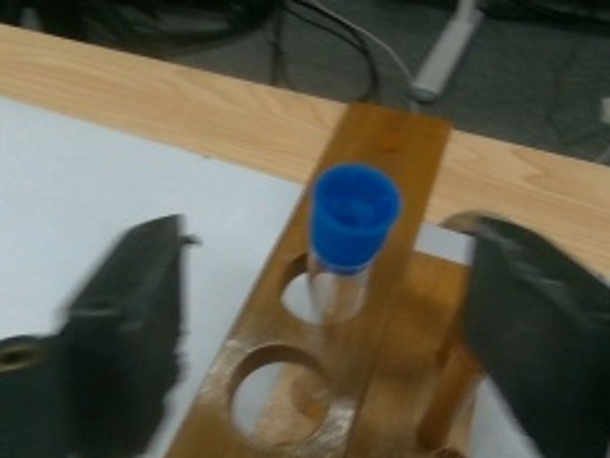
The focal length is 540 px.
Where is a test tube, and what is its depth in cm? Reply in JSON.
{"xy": [355, 193], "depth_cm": 10.2}
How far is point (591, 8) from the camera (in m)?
1.569
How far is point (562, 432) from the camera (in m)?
0.071
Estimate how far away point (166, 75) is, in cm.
38.6
